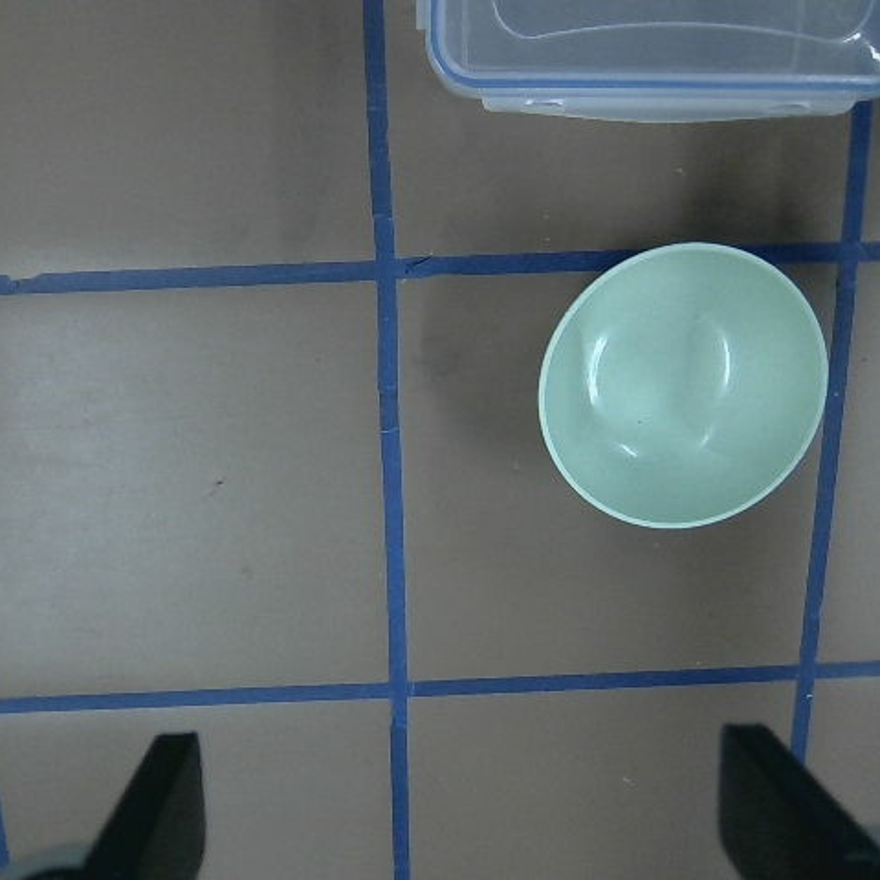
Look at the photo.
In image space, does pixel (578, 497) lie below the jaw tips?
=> No.
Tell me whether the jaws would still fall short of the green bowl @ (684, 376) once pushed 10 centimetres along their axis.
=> Yes
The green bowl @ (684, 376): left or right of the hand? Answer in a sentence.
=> Horizontally, the green bowl @ (684, 376) is offset from the gripper to the right.
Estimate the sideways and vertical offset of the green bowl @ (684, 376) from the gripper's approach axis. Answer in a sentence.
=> To line the gripper up with the green bowl @ (684, 376) in its own frame, it should move 14.1 centimetres right and 5.9 centimetres up.
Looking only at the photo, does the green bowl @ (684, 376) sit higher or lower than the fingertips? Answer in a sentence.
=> In the photo, the green bowl @ (684, 376) appears higher than the fingertips.
